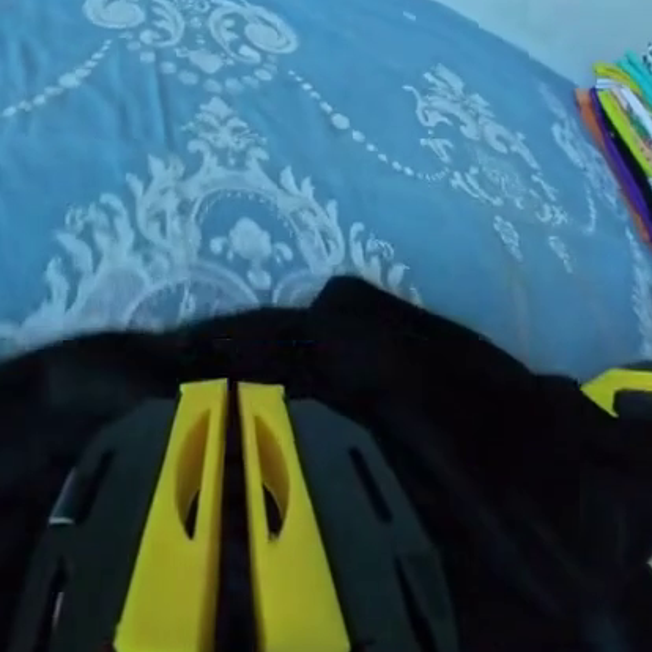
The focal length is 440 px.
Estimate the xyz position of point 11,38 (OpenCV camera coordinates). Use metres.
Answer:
(-0.384, -0.410, 0.432)

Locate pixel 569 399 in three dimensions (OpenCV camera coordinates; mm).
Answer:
(319, 82, 536)

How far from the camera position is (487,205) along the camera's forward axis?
0.708 meters

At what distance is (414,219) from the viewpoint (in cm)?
59.9

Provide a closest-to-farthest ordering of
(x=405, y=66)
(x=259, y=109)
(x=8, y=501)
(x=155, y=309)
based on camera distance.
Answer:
(x=8, y=501)
(x=155, y=309)
(x=259, y=109)
(x=405, y=66)

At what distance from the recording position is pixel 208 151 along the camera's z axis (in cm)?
48.5

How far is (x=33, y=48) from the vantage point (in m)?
0.440

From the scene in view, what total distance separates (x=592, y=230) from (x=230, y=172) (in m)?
0.809

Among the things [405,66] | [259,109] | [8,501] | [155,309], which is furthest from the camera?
[405,66]

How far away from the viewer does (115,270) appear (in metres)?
0.376

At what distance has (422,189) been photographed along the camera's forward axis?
63.7 cm

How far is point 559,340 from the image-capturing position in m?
0.667

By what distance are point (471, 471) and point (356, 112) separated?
0.519m

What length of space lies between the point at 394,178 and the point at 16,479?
0.574m

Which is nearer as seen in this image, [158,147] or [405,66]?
[158,147]

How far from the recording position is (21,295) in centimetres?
32.4

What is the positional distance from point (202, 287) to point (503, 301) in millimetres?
429

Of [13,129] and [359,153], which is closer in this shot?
[13,129]

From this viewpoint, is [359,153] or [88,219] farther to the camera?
[359,153]

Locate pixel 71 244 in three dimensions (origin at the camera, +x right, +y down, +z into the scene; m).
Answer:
(-0.229, -0.083, 0.365)

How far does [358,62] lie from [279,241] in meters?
0.452

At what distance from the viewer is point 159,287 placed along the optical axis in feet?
1.279

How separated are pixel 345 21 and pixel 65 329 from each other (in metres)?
0.782
